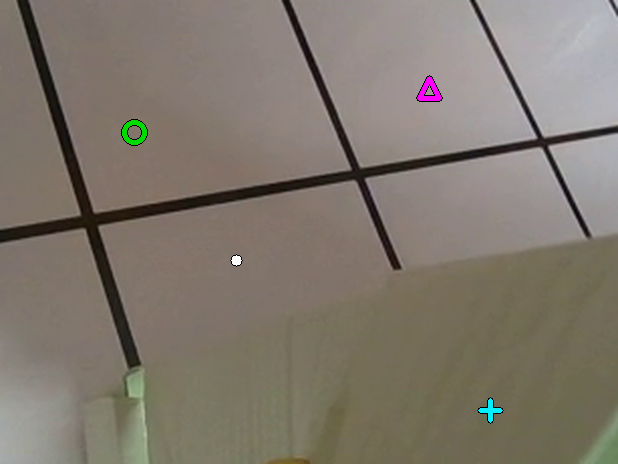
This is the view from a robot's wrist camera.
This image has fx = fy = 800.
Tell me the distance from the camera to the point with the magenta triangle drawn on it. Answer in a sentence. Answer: In camera coordinates, the point with the magenta triangle drawn on it has a depth of 32.3 cm.
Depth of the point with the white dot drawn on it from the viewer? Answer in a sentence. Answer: From the viewpoint of this photo, the point with the white dot drawn on it is 25.0 cm away.
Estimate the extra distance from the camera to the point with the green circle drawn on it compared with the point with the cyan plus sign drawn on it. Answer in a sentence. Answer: The camera's distance to the point with the green circle drawn on it is greater than its distance to the point with the cyan plus sign drawn on it by 19.0 cm.
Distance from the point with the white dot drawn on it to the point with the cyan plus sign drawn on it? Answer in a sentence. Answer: The segment joining the point with the cyan plus sign drawn on it and the point with the white dot drawn on it has a length of 19.2 cm.
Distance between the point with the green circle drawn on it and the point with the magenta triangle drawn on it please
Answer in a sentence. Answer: The point with the green circle drawn on it and the point with the magenta triangle drawn on it sit about 12.9 cm from each other.
